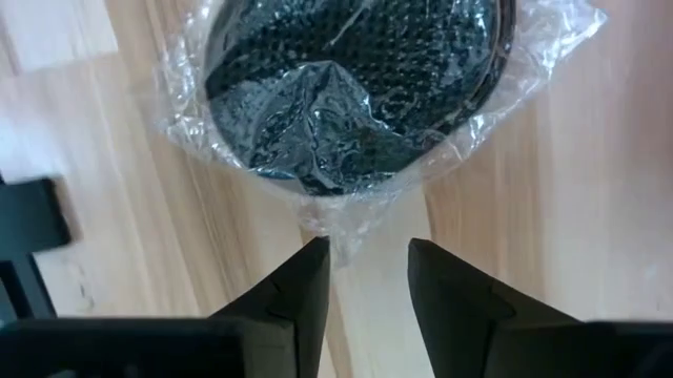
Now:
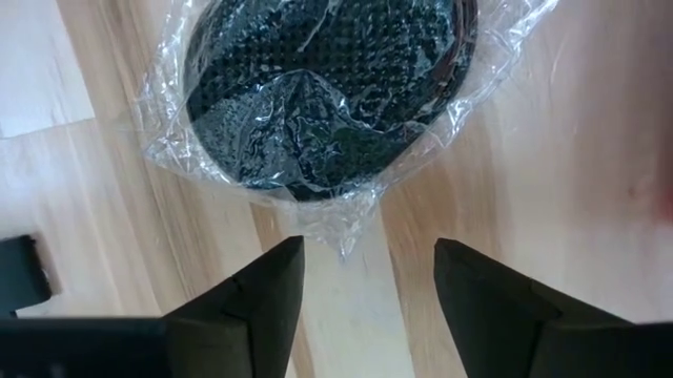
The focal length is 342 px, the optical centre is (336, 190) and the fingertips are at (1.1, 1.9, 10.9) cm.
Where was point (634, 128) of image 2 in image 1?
out of view
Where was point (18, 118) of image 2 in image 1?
[37, 50]
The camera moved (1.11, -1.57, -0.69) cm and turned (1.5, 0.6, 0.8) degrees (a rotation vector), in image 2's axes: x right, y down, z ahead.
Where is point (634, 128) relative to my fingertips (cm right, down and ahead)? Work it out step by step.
In image 1: out of view, so can't triangulate
Estimated depth: about 11.1 cm
Right of the camera = (x - centre x) * depth / focal length = (634 - 336) * 11.1 / 342 = 9.7 cm
Down from the camera = (y - centre y) * depth / focal length = (128 - 190) * 11.1 / 342 = -2.0 cm
From the fingertips = (right, down, depth) - fingertips = (9.7, -2.0, 11.1) - (1.1, 1.9, 10.9) = (8.6, -3.9, 0.2) cm
Between the fingers? no
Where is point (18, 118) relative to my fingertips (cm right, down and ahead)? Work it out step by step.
In image 1: (37, 50)
Lens distortion: small
With the camera's turn undone = (37, 50) rotated by (-1.5, -0.6, -0.8) degrees = (32, 63)
Shift in y = 63 - 118 = -55 px
Pixels from centre = 63 - 190 = -127 px
Depth = (focal length * move down - pixels from centre * move ahead) / shift = (342 * (-1.57) - (-127) * (-0.69)) / (-55) = (-536.94 - 87.63) / (-55) = -624.57 / (-55) = 11.4 cm
Right of the camera = (x - centre x) * depth / focal length = (18 - 336) * 11.4 / 342 = -10.6 cm
Down from the camera = (y - centre y) * depth / focal length = (118 - 190) * 11.4 / 342 = -2.4 cm
From the fingertips = (right, down, depth) - fingertips = (-10.6, -2.4, 11.4) - (1.1, 1.9, 10.9) = (-11.7, -4.3, 0.5) cm
Between the fingers? no
